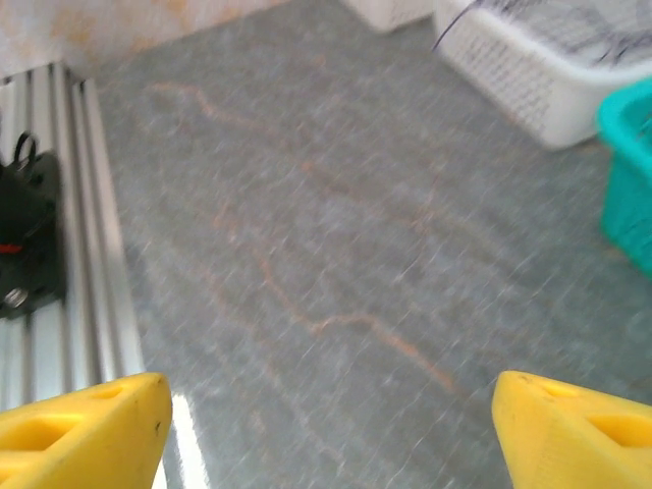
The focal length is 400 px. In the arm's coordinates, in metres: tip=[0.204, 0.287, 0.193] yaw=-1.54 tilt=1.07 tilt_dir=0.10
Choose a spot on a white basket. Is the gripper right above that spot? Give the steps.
White basket: pixel (546, 89)
Spot straight below the gripper: (367, 467)
Offset right in the image: about 0.155 m
Offset up in the image: about 0.245 m
Image right, in the arm's axes = (cos(yaw), sin(yaw)) = (cos(-1.54), sin(-1.54)) = (0.031, -1.000)
Image up, in the arm's axes = (-sin(yaw), cos(yaw)) = (1.000, 0.031)
Move = offset right * image right + offset up * image up = 0.155 * (0.031, -1.000) + 0.245 * (1.000, 0.031) = (0.250, -0.147) m
Goal = tip + move = (0.204, 0.287) + (0.250, -0.147) = (0.454, 0.140) m
Distance to move = sqrt(0.250^2 + (-0.147)^2) = 0.290 m
Lined up (within 0.02 m)? 0.290 >= 0.02, so no
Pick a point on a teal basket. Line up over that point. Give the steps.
Teal basket: pixel (626, 112)
Spot straight below the gripper: (367, 467)
Offset right in the image: about 0.174 m
Offset up in the image: about 0.179 m
Image right, in the arm's axes = (cos(yaw), sin(yaw)) = (cos(-1.54), sin(-1.54)) = (0.031, -1.000)
Image up, in the arm's axes = (-sin(yaw), cos(yaw)) = (1.000, 0.031)
Move = offset right * image right + offset up * image up = 0.174 * (0.031, -1.000) + 0.179 * (1.000, 0.031) = (0.184, -0.168) m
Goal = tip + move = (0.204, 0.287) + (0.184, -0.168) = (0.388, 0.119) m
Distance to move = sqrt(0.184^2 + (-0.168)^2) = 0.249 m
Lined up before moving (within 0.02 m)? 0.249 >= 0.02, so no
